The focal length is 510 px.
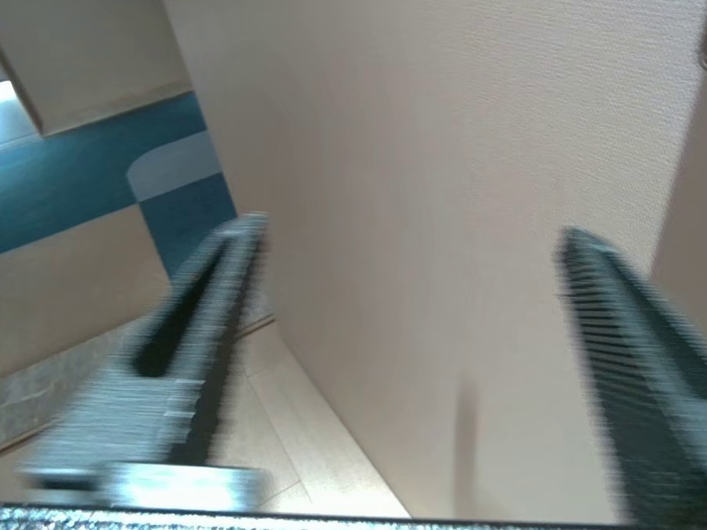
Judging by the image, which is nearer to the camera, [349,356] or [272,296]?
[349,356]

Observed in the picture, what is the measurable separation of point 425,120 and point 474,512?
1.531ft

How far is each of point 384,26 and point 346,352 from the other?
1.773ft

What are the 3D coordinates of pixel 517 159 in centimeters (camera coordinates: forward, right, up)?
(26.1, 8.5, 5.5)

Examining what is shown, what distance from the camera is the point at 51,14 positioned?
2.346 m

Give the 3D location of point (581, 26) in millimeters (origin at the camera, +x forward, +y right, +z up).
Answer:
(195, 89, 94)

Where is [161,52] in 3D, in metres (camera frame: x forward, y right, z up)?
(2.630, -1.004, 1.105)

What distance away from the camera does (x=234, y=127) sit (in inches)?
29.88

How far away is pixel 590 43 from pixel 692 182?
0.066 m

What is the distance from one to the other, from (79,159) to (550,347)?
2482mm

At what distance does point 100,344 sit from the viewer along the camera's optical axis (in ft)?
4.473

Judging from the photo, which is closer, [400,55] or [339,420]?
[400,55]

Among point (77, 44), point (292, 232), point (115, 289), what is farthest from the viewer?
point (77, 44)

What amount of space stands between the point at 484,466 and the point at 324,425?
62.9 cm

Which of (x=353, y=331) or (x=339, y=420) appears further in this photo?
(x=339, y=420)

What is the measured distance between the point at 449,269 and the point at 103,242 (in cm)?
166.1

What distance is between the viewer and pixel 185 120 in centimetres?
243.0

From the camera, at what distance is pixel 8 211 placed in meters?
2.058

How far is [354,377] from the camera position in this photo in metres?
0.788

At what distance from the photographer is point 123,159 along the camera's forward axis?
2236mm

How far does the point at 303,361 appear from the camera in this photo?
1.139m

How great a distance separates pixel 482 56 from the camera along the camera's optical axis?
0.821 ft

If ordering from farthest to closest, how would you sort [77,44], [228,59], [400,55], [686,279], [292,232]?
[77,44] > [292,232] > [228,59] > [400,55] > [686,279]
